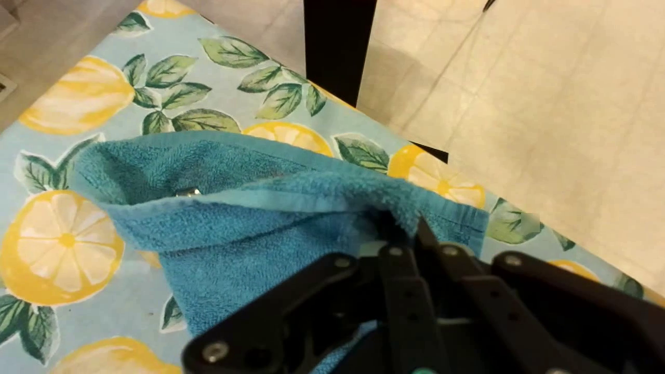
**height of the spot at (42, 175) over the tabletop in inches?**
0.0 inches

